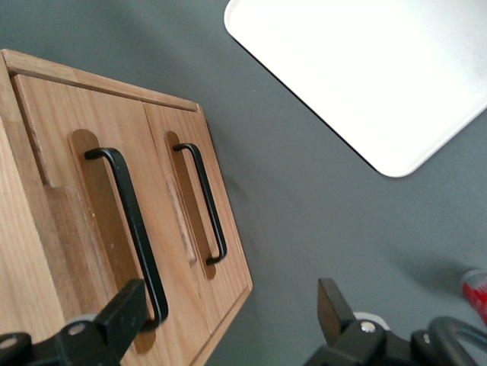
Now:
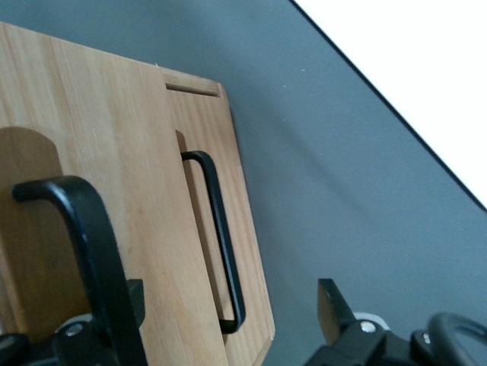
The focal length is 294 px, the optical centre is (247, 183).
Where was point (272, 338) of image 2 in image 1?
[250, 289]
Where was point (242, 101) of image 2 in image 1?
[214, 115]
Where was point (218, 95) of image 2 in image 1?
[197, 111]
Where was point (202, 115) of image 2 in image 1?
[187, 124]
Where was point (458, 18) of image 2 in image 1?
[342, 55]
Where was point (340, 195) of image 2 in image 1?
[287, 173]
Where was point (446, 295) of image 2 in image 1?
[363, 233]
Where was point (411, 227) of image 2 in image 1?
[335, 189]
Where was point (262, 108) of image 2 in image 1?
[229, 119]
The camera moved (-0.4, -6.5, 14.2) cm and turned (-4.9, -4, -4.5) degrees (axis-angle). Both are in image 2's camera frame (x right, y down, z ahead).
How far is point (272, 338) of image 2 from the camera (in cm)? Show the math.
Same point in image 1: (250, 289)
Lens distortion: small
Without the rotation = (250, 289) rotated by (4.9, 4, 4.5) degrees = (263, 262)
Disparity in y = 262 - 338 = -76 px
Pixels from centre = 262 - 183 = 79 px
Depth = (focal length * move down - pixels from centre * move ahead) / disparity = (294 * (-6.5) - 79 * 14.2) / (-76) = (-1911 - 1121.8) / (-76) = -3032.8 / (-76) = 39.9 cm
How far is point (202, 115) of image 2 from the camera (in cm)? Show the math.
Same point in image 1: (187, 124)
Lens distortion: small
Without the rotation = (187, 124) rotated by (4.9, 4, 4.5) degrees = (213, 94)
Disparity in y = 94 - 115 = -21 px
Pixels from centre = 94 - 183 = -89 px
Depth = (focal length * move down - pixels from centre * move ahead) / disparity = (294 * (-6.5) - (-89) * 14.2) / (-21) = (-1911 - (-1263.8)) / (-21) = -647.2 / (-21) = 30.8 cm
